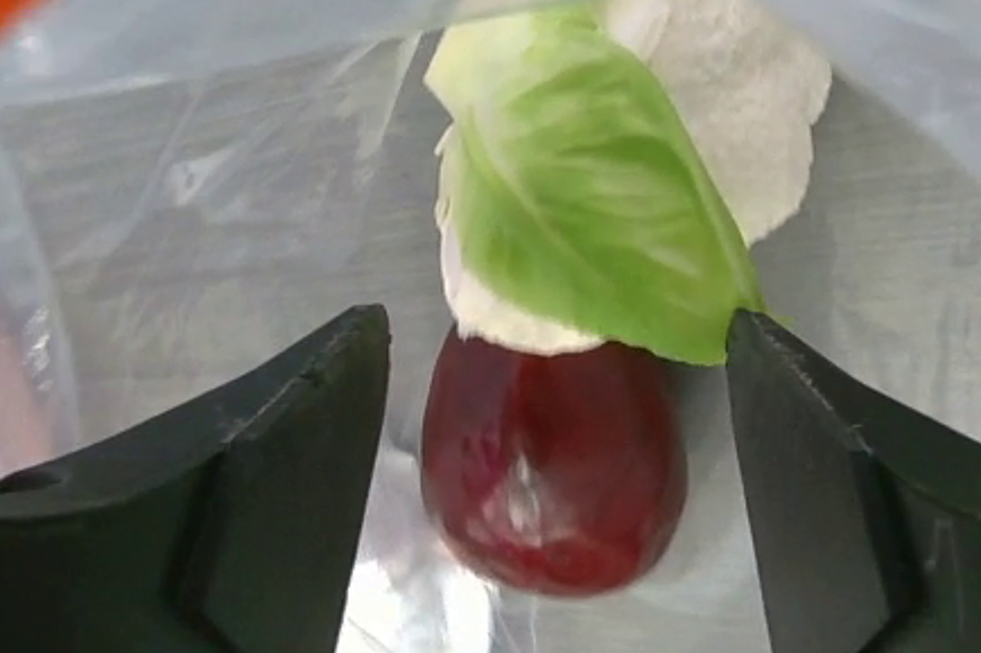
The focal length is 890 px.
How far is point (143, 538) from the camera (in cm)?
6.6
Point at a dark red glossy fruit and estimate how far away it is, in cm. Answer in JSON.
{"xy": [552, 457], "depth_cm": 23.5}
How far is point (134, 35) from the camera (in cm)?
33.3
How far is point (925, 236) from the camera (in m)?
0.236
